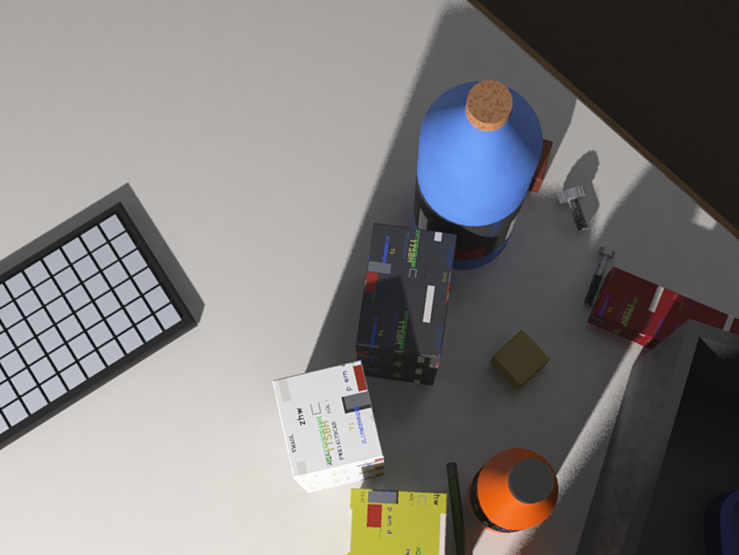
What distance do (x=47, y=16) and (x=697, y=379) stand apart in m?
0.664

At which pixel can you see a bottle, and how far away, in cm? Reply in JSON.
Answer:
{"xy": [513, 491], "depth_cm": 90.1}

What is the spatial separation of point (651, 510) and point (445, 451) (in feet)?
0.589

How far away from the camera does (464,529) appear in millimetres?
1118

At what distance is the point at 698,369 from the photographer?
3.400ft

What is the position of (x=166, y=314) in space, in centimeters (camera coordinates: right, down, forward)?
(-17.5, 3.2, 114.7)

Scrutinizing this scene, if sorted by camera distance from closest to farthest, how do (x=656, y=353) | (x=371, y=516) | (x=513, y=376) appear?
(x=371, y=516), (x=656, y=353), (x=513, y=376)

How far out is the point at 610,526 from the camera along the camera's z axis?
98.5cm

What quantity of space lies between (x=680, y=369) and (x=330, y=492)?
34.3 centimetres

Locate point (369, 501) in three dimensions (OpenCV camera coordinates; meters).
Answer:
(0.000, 0.163, 0.970)

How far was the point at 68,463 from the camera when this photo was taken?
1138 millimetres

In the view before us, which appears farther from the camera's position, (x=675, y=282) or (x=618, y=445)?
(x=675, y=282)

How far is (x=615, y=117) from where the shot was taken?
2105mm

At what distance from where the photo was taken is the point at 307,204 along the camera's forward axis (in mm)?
1184

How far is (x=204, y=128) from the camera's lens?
1.201 meters

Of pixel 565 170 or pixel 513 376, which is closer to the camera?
pixel 513 376

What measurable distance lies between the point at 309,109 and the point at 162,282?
20.6 centimetres

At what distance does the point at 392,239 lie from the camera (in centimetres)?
101.6
